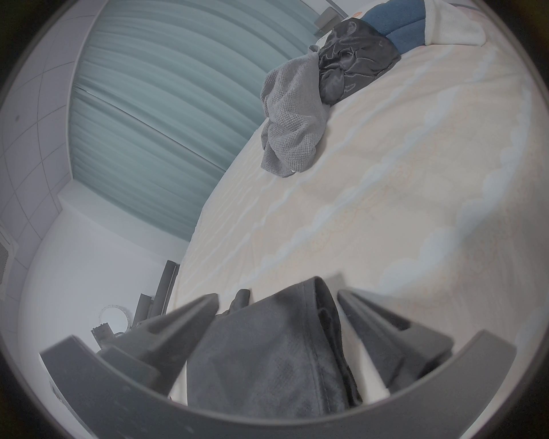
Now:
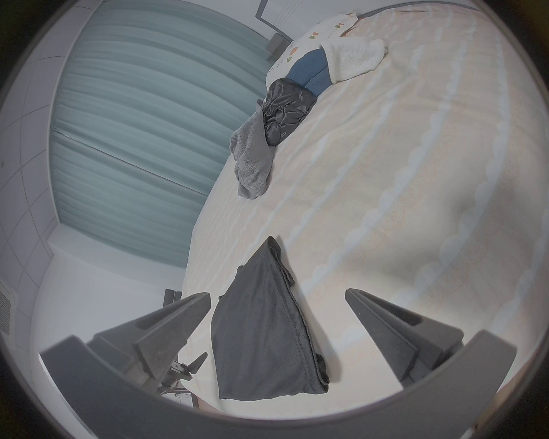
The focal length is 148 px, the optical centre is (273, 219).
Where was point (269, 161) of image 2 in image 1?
[322, 121]
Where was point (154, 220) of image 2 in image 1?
[167, 188]
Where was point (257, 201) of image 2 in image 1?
[293, 181]
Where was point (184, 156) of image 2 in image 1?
[207, 124]
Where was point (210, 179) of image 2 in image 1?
[232, 154]
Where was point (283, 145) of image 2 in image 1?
[348, 103]
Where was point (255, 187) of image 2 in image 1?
[295, 155]
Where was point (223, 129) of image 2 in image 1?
[254, 101]
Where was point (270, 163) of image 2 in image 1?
[323, 125]
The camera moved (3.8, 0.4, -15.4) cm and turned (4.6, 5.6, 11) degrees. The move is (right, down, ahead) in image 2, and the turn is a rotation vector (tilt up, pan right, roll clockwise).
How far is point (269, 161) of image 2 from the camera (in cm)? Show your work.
Same point in image 1: (322, 121)
Lens distortion: too large to triangulate
Estimated depth ≈ 37.3 cm
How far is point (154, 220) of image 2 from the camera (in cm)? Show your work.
Same point in image 1: (167, 188)
Lens distortion: too large to triangulate
Estimated depth ≈ 164.6 cm
